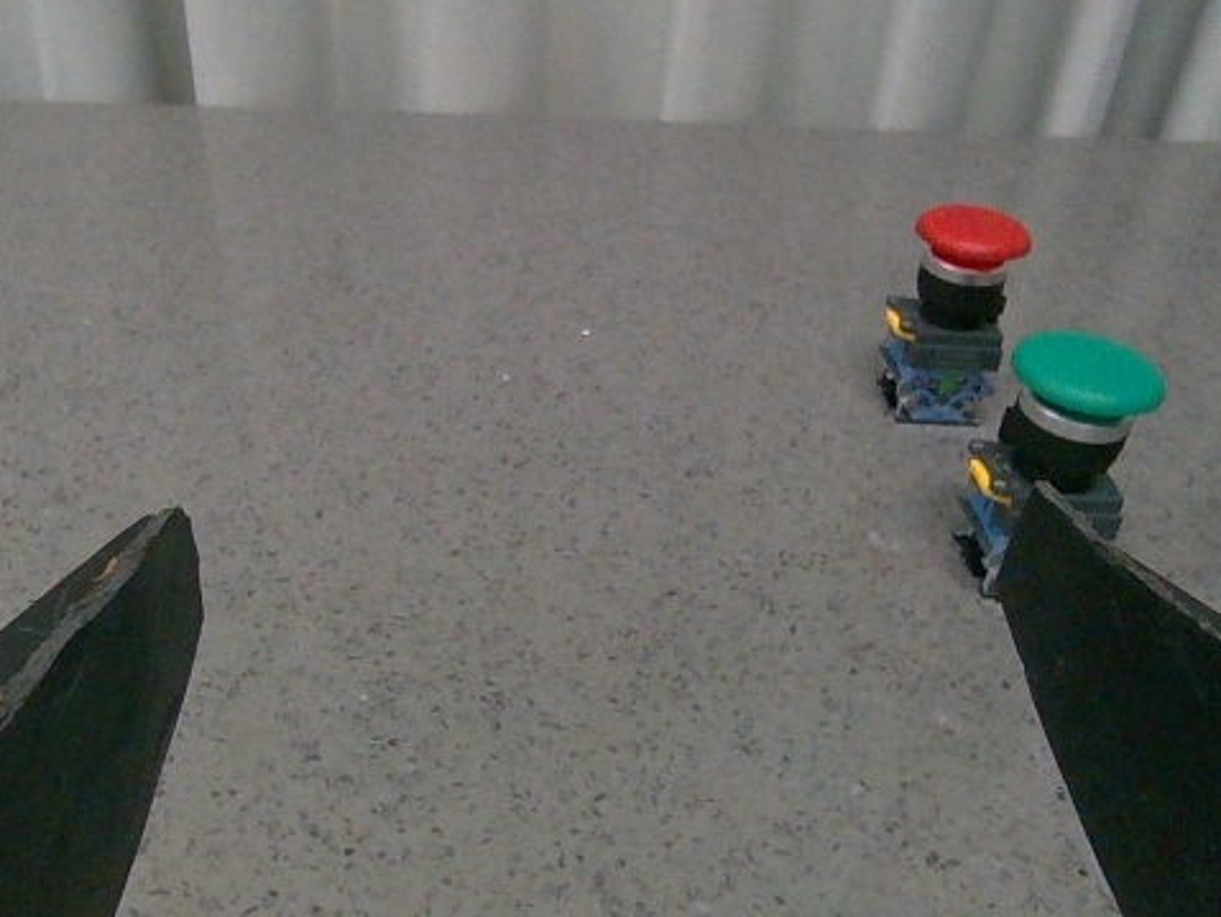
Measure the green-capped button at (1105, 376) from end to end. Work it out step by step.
Physical span: about 3.7 cm
Edges: (1017, 376), (1160, 376)
Span in the image = 1160 - 1017 = 143 px
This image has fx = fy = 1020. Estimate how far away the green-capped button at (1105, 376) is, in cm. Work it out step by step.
Distance from the camera = focal length * physical span / span in the image = 1020 * 3.7 / 143 = 26.4 cm
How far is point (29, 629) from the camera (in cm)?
7.8
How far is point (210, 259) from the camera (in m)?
0.500
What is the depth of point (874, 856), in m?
0.231
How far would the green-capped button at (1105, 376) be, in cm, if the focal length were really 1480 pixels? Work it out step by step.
Distance from the camera = focal length * physical span / span in the image = 1480 * 3.7 / 143 = 38.3 cm
